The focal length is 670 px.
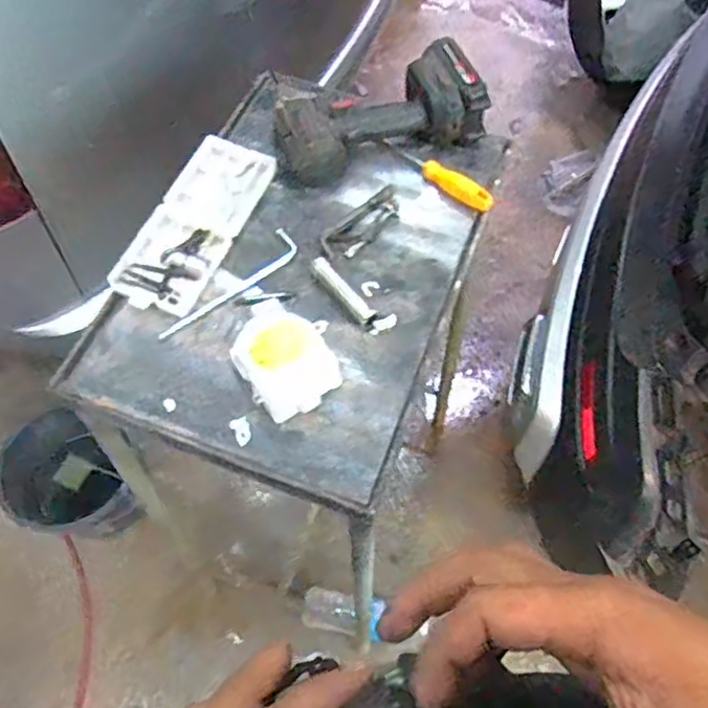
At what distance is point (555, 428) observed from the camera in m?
1.224

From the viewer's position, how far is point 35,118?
1309 millimetres

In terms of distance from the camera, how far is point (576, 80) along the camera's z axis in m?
2.019

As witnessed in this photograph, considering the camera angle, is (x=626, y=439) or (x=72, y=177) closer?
(x=626, y=439)

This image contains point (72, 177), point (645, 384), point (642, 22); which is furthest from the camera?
point (642, 22)

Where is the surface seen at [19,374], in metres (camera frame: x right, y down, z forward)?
(-0.802, 0.049, 1.605)

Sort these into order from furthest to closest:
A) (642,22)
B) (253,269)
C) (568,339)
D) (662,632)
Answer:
(642,22)
(568,339)
(253,269)
(662,632)

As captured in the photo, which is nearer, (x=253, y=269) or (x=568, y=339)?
(x=253, y=269)

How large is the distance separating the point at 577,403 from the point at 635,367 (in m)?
0.131

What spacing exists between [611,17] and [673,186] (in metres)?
0.875

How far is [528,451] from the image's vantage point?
1285 mm

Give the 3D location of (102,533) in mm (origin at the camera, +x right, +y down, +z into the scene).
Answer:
(-523, 373, 1391)

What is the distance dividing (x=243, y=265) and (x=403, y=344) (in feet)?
0.636

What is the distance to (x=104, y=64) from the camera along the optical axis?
1321 mm

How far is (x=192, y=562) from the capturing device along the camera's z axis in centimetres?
138.9

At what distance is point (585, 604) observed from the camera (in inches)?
10.31

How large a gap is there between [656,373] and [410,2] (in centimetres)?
196.4

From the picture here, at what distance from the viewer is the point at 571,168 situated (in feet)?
5.793

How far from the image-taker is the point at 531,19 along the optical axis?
7.452 ft

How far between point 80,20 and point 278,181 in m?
0.784

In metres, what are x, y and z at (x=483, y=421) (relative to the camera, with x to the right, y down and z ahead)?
(0.302, 0.158, 1.566)

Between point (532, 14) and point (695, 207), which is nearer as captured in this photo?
point (695, 207)

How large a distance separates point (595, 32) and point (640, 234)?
3.504 feet
